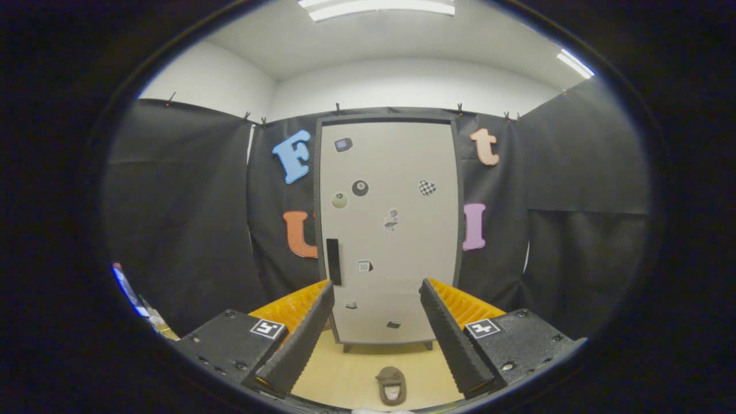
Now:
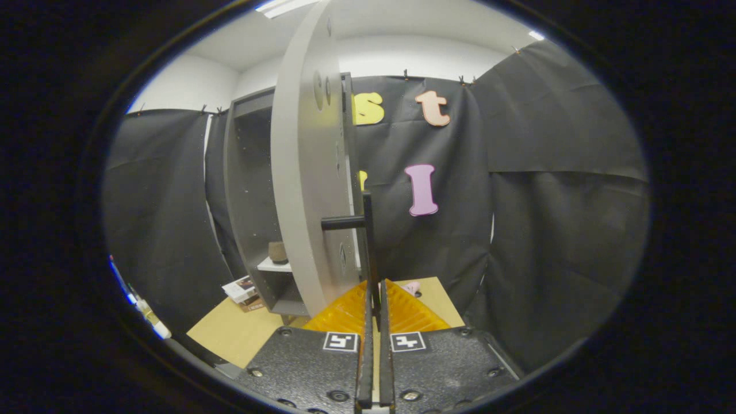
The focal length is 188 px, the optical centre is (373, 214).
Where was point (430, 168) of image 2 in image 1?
[482, 206]
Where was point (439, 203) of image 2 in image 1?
[486, 238]
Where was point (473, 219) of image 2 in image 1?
[512, 252]
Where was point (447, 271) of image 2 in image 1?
[484, 297]
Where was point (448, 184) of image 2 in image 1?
[494, 220]
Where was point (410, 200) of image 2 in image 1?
[463, 236]
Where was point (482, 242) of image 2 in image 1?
[516, 272]
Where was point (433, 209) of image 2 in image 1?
[481, 244]
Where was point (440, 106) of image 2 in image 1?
[491, 144]
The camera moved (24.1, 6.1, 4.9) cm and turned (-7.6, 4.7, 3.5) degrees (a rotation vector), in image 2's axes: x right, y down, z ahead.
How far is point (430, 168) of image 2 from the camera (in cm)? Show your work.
In image 1: (482, 206)
Lens distortion: too large to triangulate
Estimated depth ≈ 97.7 cm
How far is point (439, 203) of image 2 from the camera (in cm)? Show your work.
In image 1: (486, 238)
Lens distortion: too large to triangulate
Estimated depth ≈ 102.1 cm
